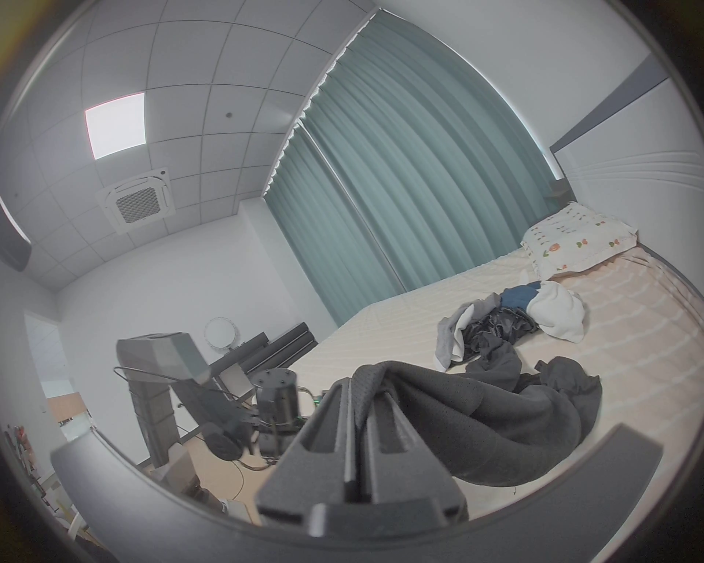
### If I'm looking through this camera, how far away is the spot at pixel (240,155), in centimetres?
202.6 cm

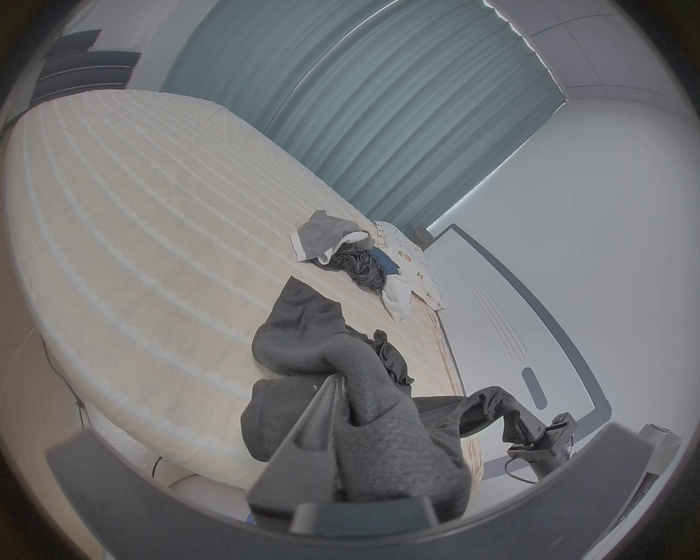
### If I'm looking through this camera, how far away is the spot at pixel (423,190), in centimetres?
153.7 cm

